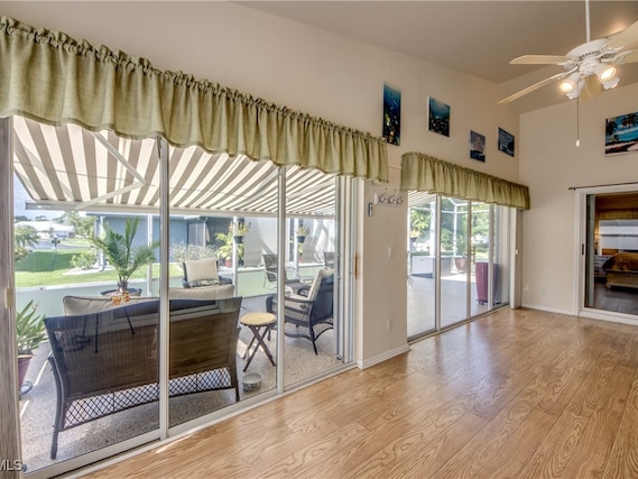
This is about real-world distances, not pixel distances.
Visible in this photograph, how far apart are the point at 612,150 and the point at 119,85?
22.5 ft

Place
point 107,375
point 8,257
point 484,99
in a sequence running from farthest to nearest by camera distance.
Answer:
point 484,99 > point 107,375 > point 8,257

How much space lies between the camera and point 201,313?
86.5 inches

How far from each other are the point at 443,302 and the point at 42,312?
491 cm

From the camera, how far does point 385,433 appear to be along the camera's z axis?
212 centimetres

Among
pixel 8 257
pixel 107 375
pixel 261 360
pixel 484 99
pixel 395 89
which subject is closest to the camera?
pixel 8 257

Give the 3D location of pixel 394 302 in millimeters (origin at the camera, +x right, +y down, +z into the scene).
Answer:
(890, 757, 3468)

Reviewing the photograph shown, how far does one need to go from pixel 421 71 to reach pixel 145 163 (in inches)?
135

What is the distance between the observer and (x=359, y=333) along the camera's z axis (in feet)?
10.3

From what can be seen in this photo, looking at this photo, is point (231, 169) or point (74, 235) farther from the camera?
point (231, 169)

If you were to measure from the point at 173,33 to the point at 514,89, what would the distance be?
511cm

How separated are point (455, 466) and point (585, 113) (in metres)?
6.17

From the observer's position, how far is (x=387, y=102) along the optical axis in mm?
3272

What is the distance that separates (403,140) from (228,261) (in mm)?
2510

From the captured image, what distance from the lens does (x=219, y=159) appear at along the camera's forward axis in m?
2.25

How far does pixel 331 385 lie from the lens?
2778 millimetres

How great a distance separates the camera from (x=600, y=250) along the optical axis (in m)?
5.24

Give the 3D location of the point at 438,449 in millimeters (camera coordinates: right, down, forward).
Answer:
(810, 1431, 1984)

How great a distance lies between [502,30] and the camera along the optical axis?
3.21 metres

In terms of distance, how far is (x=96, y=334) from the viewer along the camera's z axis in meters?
1.81

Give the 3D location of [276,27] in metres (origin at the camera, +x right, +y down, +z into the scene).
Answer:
(-0.38, -1.83, 2.44)

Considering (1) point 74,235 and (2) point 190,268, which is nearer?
(1) point 74,235

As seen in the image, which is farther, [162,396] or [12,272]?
[162,396]
